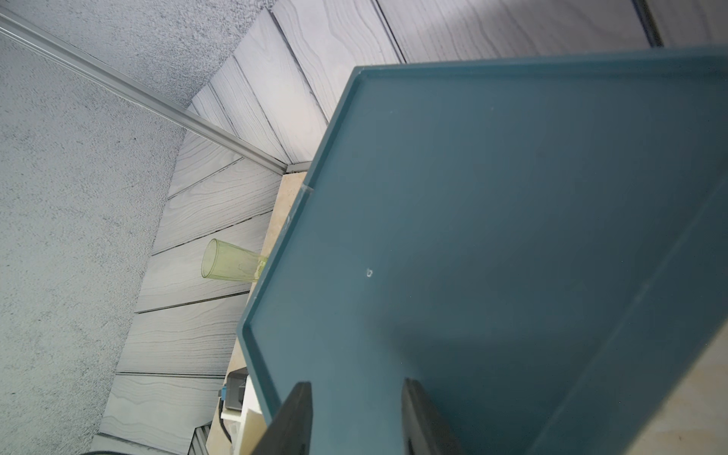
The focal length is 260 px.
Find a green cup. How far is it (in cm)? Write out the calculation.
Location: (231, 262)
Endpoints: (227, 279), (238, 247)
Span in the image = sqrt((238 - 227)^2 + (279 - 247)^2) = 34 px
True span: about 7.2 cm
Depth = focal length * true span / span in the image = 260 * 7.2 / 34 = 55.1 cm
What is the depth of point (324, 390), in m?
0.128
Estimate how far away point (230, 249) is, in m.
0.565
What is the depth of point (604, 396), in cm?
6.7
